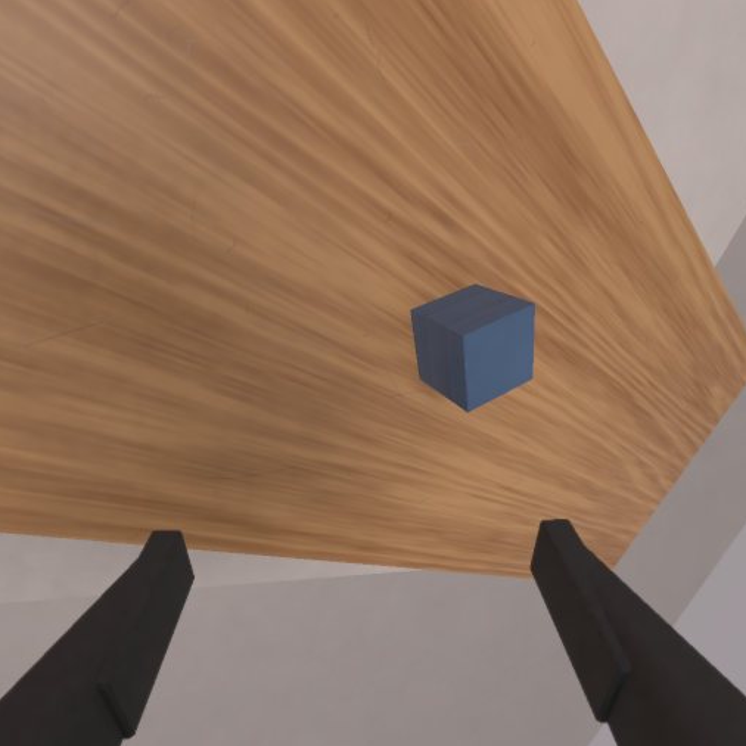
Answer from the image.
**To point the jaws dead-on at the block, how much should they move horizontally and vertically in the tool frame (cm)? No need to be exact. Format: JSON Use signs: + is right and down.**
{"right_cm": 4, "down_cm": -1}

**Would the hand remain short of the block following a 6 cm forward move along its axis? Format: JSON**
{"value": true}

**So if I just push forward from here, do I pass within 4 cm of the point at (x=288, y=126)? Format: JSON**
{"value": false}

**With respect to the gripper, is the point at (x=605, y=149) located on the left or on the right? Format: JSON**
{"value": "right"}

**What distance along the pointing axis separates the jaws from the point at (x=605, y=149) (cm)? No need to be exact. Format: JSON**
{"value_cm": 16}

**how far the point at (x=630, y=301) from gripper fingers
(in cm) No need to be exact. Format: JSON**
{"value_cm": 25}

